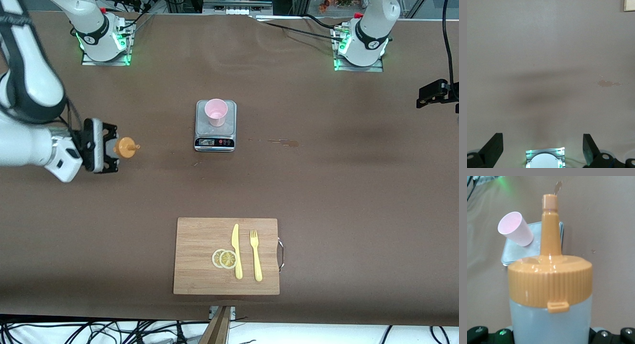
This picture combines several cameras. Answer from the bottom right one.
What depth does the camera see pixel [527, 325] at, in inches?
Maybe 3.4 in.

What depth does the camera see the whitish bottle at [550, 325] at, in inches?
Maybe 3.1 in.

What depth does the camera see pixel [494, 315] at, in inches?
Maybe 18.4 in.

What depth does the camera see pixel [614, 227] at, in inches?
Maybe 16.5 in.

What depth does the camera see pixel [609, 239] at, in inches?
Maybe 16.1 in.

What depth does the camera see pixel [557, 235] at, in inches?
Maybe 3.9 in.

